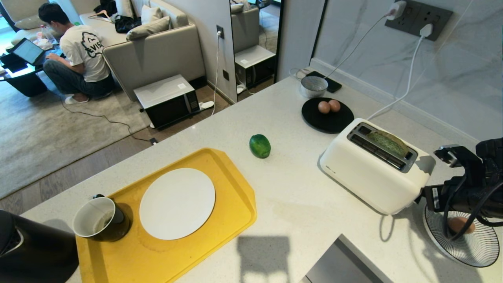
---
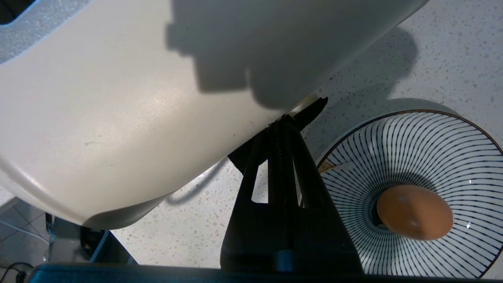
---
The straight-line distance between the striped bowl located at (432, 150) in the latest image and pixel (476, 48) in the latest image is 9.4 centimetres.
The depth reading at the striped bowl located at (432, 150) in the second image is 21.1 centimetres.
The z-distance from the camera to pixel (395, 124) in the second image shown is 20.1 centimetres.
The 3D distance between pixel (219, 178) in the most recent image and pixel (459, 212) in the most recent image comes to 21.8 centimetres.
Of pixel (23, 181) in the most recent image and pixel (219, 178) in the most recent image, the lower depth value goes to pixel (23, 181) in the most recent image.
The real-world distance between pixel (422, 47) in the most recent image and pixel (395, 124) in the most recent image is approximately 7.4 centimetres.
